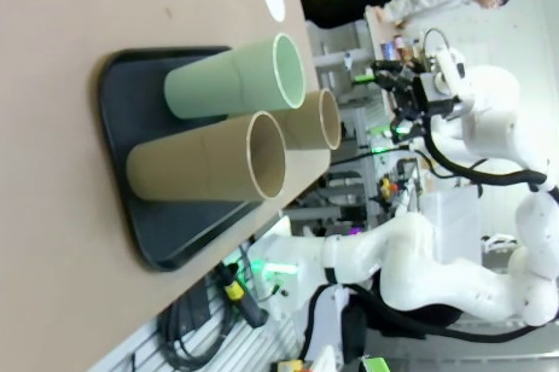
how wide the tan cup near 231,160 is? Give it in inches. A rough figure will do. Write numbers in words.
Three inches
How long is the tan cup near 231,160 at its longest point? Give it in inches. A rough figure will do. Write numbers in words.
Seven inches
